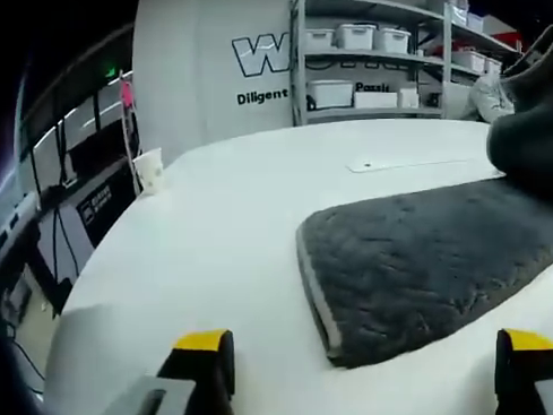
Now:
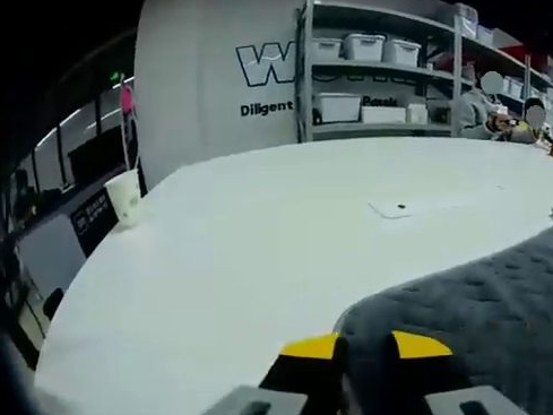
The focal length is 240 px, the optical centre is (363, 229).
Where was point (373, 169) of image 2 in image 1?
[352, 142]
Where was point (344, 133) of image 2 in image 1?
[337, 118]
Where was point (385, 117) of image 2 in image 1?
[377, 101]
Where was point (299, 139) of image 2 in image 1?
[294, 124]
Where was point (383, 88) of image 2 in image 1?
[376, 75]
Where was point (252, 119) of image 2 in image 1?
[249, 107]
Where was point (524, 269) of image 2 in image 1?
[447, 198]
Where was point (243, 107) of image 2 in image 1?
[240, 96]
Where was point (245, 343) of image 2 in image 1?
[250, 235]
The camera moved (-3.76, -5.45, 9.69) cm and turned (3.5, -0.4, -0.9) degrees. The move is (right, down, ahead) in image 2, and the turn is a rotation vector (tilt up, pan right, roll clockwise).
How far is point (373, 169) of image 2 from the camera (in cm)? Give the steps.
In image 1: (352, 142)
Lens distortion: small
Without the rotation = (352, 142) rotated by (-3.5, 0.4, 0.9) degrees = (355, 158)
Shift in x = 355 - 373 = -18 px
Pixels from centre = 355 - 363 = -8 px
Depth = (focal length * move right - pixels from centre * move ahead) / shift = (240 * (-3.76) - (-8) * 9.69) / (-18) = (-902.4 - (-77.52)) / (-18) = -824.88 / (-18) = 45.8 cm
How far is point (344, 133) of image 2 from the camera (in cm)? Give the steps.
In image 1: (337, 118)
Lens distortion: too large to triangulate
Depth by eye ~ 223.7 cm
